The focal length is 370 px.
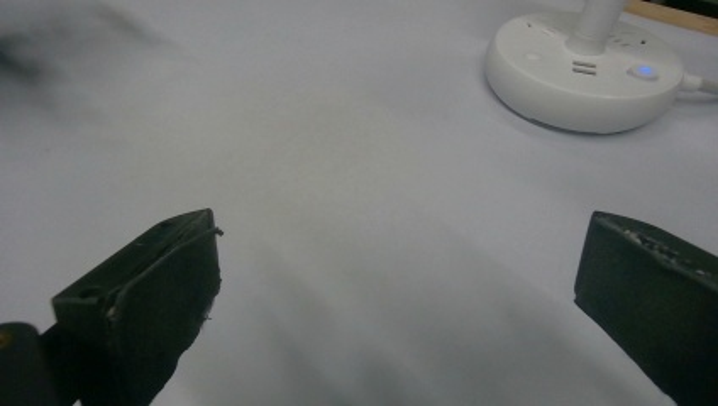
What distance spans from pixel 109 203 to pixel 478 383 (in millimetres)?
202

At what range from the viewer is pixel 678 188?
0.20 meters

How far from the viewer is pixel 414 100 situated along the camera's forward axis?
0.26 meters

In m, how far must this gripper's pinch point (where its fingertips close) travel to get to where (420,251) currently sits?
0.07

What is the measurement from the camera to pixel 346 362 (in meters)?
0.14

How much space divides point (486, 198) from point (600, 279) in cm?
12.1

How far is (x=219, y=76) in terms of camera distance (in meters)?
0.28

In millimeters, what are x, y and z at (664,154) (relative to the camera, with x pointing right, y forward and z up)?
(183, 218, 29)

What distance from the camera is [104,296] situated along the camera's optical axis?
56 millimetres

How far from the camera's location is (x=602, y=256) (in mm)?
79

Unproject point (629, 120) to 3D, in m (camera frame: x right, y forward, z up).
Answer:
(0.160, 0.216, 0.048)

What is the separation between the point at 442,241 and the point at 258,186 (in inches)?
4.09

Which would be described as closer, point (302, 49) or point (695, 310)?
point (695, 310)

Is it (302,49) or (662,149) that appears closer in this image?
(662,149)

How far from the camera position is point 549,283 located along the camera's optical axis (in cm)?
16.5

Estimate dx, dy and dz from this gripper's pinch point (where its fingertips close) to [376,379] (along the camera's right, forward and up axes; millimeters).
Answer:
(-2, 28, -61)

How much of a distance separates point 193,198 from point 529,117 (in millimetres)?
209

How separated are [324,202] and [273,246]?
3.6cm

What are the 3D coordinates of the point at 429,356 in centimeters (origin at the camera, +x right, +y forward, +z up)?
(2.8, 14.6, -6.1)

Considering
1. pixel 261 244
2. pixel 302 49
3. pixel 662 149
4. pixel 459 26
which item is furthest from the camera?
pixel 459 26

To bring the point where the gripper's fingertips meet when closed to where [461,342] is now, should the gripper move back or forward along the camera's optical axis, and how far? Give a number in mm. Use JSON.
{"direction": "forward", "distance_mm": 36}

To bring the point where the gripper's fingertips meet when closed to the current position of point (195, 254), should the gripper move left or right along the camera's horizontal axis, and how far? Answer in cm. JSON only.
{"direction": "left", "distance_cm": 4.2}

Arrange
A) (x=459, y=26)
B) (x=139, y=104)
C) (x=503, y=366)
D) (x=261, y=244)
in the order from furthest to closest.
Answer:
1. (x=459, y=26)
2. (x=139, y=104)
3. (x=261, y=244)
4. (x=503, y=366)

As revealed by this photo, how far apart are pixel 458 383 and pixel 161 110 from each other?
244 millimetres

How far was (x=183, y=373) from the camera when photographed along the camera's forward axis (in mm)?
142

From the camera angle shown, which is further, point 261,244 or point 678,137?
point 678,137

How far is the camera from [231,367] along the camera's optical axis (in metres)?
0.14
